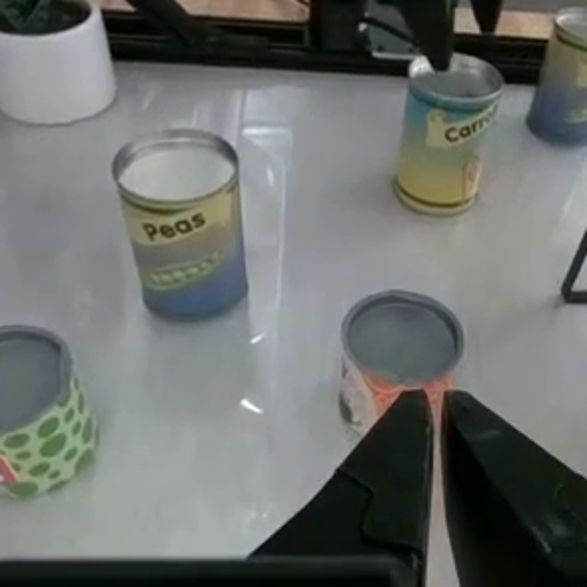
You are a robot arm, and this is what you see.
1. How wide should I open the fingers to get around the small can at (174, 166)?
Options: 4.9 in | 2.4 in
2.4 in
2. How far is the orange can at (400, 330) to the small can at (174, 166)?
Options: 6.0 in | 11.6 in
6.0 in
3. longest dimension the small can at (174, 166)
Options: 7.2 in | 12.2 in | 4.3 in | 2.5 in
4.3 in
